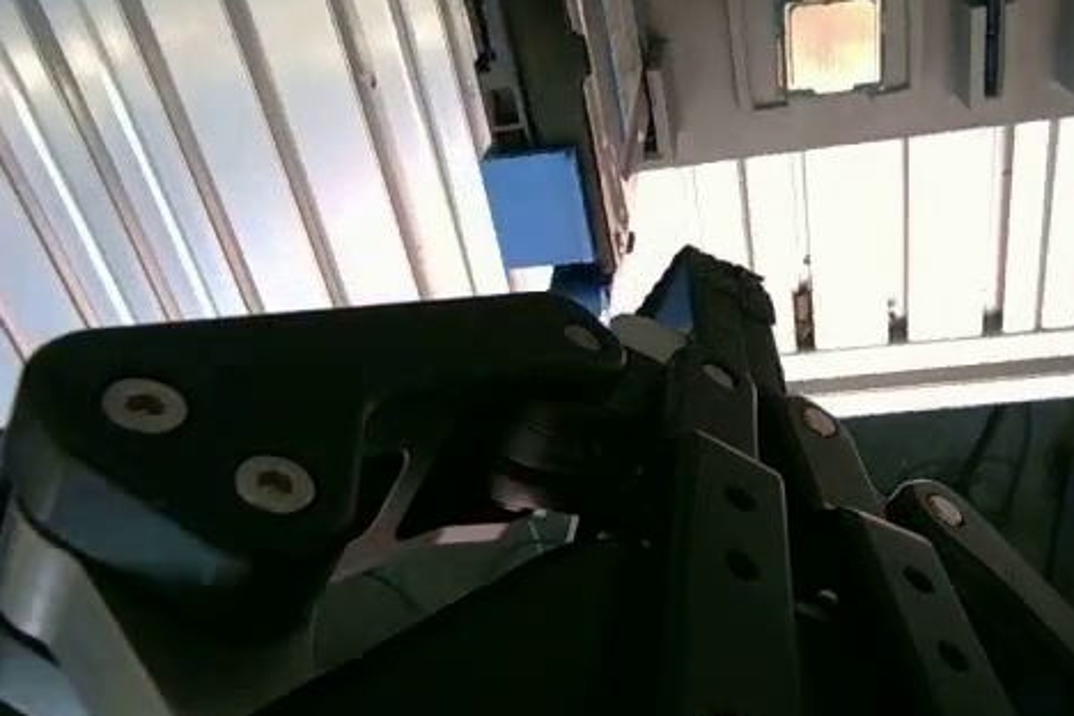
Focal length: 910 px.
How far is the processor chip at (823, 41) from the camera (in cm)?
31.0
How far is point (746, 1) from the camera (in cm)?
30.9
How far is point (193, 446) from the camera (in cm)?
7.4
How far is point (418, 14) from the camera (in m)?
0.332
